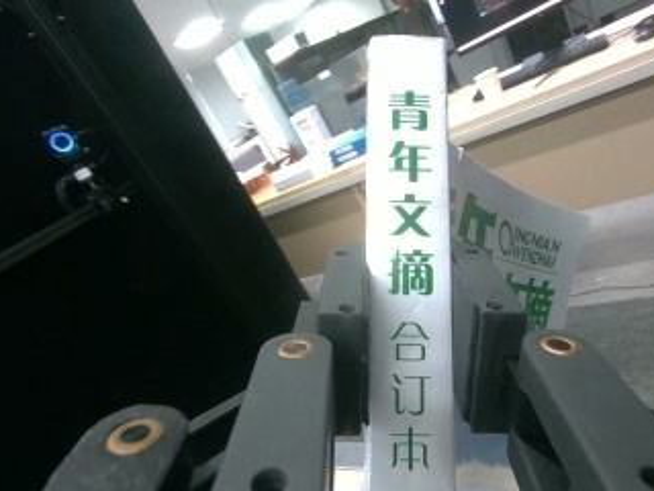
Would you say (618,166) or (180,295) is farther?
(180,295)

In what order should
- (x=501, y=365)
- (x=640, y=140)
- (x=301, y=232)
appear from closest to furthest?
(x=501, y=365) → (x=640, y=140) → (x=301, y=232)

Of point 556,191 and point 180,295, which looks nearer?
point 556,191

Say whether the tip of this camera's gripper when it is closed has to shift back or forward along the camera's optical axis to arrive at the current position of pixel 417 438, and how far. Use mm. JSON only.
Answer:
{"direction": "back", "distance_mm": 24}

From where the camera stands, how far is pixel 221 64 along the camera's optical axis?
476.1 cm

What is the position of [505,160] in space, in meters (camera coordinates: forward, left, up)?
(1.331, -0.554, 0.262)

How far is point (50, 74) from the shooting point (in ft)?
4.417

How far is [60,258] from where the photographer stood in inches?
50.88

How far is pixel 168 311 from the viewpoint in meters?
1.519

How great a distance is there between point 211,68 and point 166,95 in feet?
12.613

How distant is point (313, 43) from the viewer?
4.659 metres

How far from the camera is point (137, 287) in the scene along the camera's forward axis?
4.757 ft

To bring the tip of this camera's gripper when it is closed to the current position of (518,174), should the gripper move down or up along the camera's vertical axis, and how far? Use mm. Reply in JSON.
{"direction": "up", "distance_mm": 227}

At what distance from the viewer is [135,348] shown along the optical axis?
4.653ft

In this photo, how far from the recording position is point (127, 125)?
4.522 feet

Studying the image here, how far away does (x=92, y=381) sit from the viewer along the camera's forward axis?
1312mm

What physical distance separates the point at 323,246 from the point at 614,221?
1.213 m

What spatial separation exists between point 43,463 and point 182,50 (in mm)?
4301

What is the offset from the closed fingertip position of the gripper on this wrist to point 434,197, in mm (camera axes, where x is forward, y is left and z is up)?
(-14, -6, 17)

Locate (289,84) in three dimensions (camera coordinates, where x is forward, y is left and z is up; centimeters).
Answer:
(489.7, 40.1, 175.2)

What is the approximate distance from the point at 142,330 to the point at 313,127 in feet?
12.313

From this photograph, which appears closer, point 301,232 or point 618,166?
point 618,166

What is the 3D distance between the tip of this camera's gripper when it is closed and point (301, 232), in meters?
1.758

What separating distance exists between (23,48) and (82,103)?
0.193m

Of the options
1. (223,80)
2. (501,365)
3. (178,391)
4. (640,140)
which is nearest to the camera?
(501,365)

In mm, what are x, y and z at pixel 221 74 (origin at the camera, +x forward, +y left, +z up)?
(4832, 1109, 1819)

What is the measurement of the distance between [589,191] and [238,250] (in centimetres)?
113.9
